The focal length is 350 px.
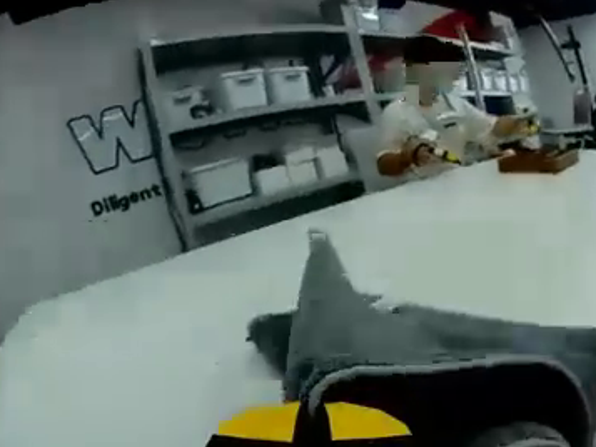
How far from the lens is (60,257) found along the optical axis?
208.4 centimetres

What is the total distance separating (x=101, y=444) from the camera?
0.806 ft

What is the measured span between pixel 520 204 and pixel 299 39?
2.243m

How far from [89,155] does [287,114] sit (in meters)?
1.623

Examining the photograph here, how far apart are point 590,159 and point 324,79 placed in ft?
7.820

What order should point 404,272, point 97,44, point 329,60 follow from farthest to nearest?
point 329,60, point 97,44, point 404,272

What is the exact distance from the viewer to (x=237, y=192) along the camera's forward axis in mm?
2377

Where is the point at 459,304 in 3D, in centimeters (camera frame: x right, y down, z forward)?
(18.7, 9.1, 37.1)

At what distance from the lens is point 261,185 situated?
2.464 meters

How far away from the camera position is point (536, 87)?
184.04 inches

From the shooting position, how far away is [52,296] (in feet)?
6.690

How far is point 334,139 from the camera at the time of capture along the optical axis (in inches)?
123.33

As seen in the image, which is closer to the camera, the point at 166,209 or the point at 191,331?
the point at 191,331

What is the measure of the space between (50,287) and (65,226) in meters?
0.453

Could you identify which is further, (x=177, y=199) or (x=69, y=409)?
(x=177, y=199)

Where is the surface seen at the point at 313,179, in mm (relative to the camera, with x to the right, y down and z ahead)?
(112, -333, 2649)

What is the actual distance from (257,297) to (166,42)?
188.6cm

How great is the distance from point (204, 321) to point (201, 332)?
3.8 centimetres

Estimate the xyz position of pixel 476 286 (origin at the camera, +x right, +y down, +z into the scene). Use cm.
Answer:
(22.6, 7.6, 40.2)

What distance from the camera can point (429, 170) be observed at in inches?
57.09

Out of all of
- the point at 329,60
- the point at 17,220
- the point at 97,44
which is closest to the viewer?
the point at 17,220

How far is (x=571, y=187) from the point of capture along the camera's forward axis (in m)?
0.753
